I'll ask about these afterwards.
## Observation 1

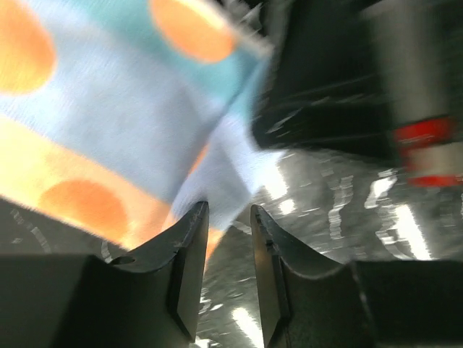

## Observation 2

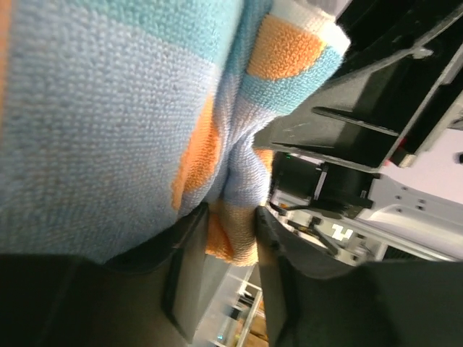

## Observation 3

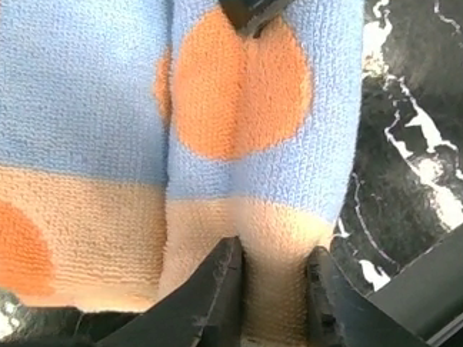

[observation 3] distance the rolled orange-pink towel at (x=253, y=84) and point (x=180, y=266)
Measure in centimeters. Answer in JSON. {"estimate_cm": 5.0}
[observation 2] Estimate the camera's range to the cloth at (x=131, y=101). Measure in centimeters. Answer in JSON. {"estimate_cm": 7.0}
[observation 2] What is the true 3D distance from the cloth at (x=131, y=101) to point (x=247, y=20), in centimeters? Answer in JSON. {"estimate_cm": 5.1}
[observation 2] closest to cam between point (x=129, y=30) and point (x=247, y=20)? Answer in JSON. {"estimate": "point (x=129, y=30)"}
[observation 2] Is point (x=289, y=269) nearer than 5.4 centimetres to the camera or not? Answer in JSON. {"estimate": false}
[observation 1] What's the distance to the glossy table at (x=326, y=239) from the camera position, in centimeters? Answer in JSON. {"estimate_cm": 18.7}
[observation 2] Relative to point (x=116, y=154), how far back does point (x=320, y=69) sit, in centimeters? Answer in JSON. {"estimate_cm": 3.2}
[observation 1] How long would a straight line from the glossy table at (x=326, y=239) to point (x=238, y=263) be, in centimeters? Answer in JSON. {"estimate_cm": 6.0}
